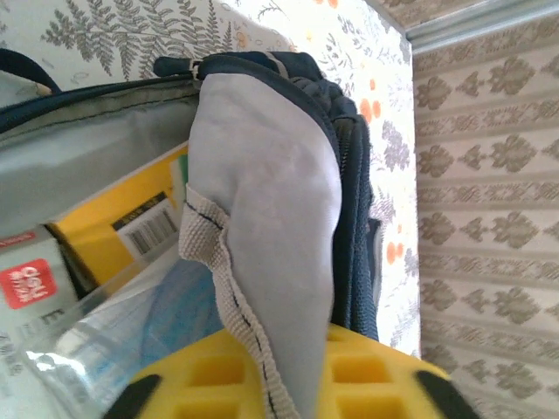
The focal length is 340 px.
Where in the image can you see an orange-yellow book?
(113, 227)

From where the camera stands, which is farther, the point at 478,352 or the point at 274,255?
the point at 478,352

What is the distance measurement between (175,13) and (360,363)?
0.286m

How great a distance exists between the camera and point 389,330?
57.0 centimetres

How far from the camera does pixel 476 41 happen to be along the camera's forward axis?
648mm

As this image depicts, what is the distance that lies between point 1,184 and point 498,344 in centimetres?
76.2

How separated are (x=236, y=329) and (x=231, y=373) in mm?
10

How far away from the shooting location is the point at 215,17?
0.965 ft

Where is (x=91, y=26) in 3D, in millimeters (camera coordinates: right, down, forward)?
(-123, -118, 217)

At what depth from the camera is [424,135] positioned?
71.6 centimetres

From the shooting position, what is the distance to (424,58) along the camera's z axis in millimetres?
713

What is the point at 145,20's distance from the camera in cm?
24.5

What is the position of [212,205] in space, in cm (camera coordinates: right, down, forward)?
(-1.6, -0.1, 8.0)

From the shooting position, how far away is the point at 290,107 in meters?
0.096

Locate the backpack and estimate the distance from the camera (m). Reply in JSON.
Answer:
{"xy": [349, 157], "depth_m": 0.107}

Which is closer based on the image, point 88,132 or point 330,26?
point 88,132

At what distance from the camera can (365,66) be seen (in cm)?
51.3

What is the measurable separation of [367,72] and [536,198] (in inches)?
14.80
